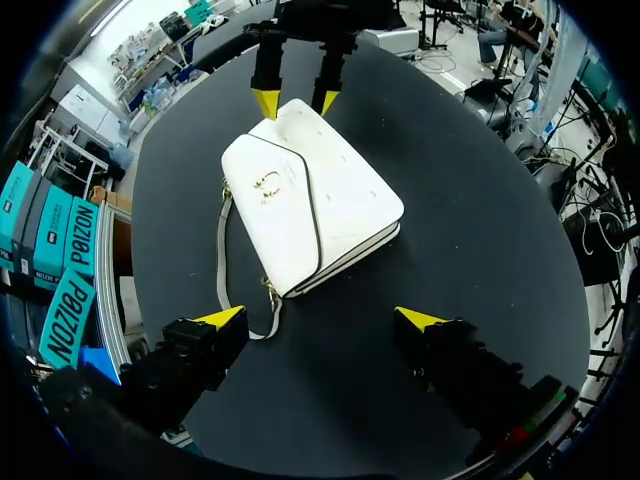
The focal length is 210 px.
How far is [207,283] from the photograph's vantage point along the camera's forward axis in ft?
0.851

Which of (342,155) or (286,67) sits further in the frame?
(286,67)

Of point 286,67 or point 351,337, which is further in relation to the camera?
point 286,67

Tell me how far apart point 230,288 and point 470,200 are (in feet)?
1.046

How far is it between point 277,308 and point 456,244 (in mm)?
214

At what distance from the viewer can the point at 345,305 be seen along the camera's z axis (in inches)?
8.36

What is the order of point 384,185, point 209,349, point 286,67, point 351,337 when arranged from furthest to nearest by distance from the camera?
point 286,67 > point 351,337 > point 384,185 > point 209,349

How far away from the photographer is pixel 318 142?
0.205 metres

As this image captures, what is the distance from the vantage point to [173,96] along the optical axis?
242.9 centimetres

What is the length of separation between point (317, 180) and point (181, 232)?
253mm

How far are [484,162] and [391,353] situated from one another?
27.1cm

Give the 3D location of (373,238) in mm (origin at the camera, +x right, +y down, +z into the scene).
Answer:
(45, 0, 174)

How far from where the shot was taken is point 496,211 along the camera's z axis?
19.4cm

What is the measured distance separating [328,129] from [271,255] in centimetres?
14.4

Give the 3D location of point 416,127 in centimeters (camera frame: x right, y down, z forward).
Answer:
(13.7, -15.6, 24.7)

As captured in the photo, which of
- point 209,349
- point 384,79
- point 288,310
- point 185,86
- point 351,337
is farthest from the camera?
point 185,86

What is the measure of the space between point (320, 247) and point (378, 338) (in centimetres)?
11.4

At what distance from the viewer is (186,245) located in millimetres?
287

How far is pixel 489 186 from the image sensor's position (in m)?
0.203

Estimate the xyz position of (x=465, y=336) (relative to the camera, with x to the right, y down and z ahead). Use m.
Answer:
(0.059, 0.040, 0.063)

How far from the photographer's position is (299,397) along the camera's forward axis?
7.63 inches

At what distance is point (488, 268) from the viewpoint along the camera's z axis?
0.182m

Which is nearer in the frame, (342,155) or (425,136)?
(342,155)
